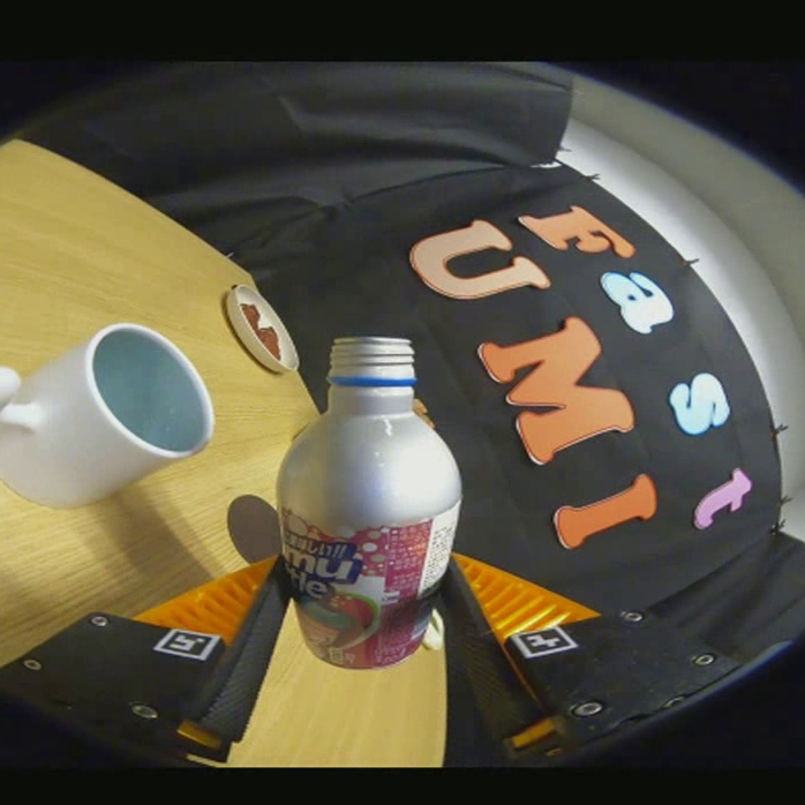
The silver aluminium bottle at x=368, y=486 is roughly 6.0cm across.
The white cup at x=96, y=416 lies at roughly 11.2cm from the camera.
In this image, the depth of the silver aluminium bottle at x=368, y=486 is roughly 10.6cm.
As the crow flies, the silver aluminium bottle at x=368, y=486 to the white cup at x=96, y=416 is 10.1cm.
